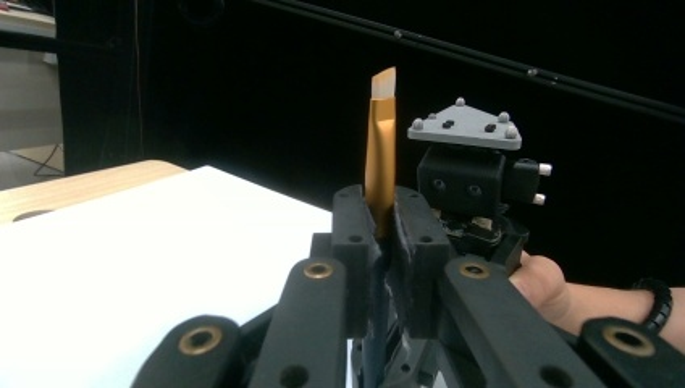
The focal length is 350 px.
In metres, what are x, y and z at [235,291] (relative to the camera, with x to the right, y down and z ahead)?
(-0.101, 0.091, 0.325)

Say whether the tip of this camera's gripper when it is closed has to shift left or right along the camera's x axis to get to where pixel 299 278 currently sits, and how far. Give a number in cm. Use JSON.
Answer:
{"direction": "left", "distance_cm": 1.8}

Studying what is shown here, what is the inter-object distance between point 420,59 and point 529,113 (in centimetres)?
36.4

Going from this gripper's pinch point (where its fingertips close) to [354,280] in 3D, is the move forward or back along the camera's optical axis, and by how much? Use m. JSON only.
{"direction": "back", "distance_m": 0.035}

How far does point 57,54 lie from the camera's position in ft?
3.358

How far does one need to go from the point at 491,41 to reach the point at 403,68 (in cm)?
26.7

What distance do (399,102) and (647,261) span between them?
0.890m

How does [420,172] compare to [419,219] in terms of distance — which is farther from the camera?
[420,172]

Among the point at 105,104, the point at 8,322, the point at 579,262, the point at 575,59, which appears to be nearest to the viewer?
the point at 8,322

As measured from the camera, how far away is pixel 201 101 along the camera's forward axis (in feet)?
4.509

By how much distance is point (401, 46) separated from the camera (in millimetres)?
1095

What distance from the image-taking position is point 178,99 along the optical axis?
4.604 ft

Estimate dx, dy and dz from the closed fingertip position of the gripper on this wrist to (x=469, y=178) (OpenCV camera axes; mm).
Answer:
(54, -15, 63)

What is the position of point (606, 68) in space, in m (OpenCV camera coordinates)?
(0.728, -0.346, 0.960)

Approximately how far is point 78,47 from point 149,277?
1111mm

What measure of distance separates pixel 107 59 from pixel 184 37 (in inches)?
11.53

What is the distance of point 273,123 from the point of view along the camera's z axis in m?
1.298

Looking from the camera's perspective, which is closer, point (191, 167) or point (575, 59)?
point (575, 59)

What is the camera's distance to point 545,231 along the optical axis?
1109mm

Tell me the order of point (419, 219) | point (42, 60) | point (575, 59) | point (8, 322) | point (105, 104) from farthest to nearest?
1. point (42, 60)
2. point (105, 104)
3. point (575, 59)
4. point (8, 322)
5. point (419, 219)

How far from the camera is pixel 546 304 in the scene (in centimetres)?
19.2

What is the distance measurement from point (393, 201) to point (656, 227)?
50.83 inches

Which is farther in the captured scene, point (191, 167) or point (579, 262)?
point (191, 167)

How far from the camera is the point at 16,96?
1.336 m

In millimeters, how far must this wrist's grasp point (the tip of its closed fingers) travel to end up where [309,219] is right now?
403

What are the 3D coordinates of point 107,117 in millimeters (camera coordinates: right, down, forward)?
(-844, -275, 1245)

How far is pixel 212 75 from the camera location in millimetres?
1330
